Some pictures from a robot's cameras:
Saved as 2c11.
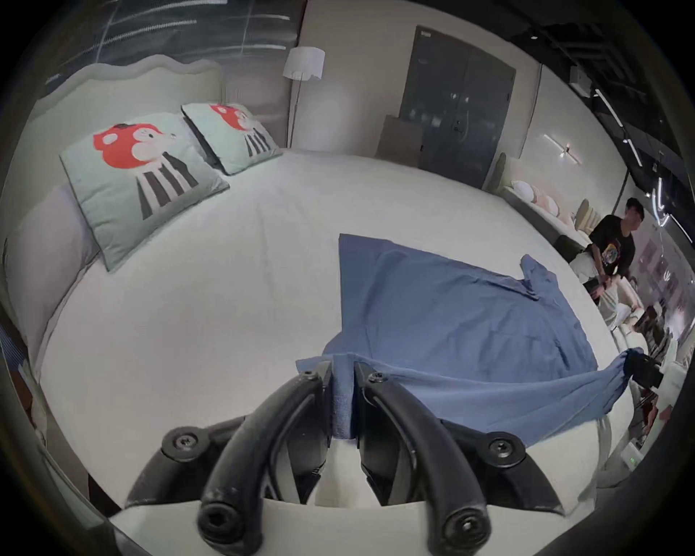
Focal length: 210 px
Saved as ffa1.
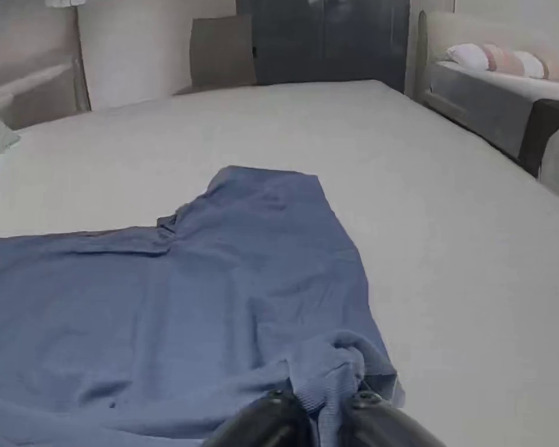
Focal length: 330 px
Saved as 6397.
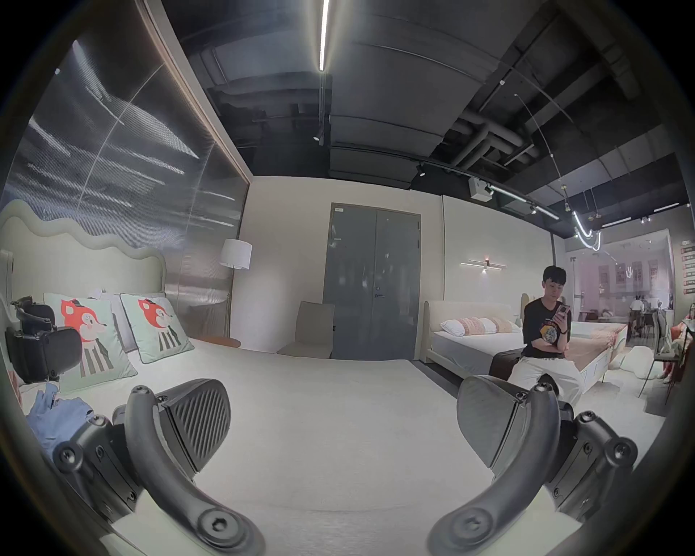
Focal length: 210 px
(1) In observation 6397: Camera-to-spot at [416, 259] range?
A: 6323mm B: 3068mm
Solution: B
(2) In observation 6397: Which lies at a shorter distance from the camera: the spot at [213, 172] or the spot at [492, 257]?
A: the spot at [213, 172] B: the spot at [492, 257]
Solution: A
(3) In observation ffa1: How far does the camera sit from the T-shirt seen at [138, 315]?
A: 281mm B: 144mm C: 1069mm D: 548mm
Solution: A
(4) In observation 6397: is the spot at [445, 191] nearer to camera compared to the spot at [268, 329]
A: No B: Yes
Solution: A
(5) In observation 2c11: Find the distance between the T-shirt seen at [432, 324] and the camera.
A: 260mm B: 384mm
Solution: A
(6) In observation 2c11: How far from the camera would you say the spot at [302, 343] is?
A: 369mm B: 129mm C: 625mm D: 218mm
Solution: D
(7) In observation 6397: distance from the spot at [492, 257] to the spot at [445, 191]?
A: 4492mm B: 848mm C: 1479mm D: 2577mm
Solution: C
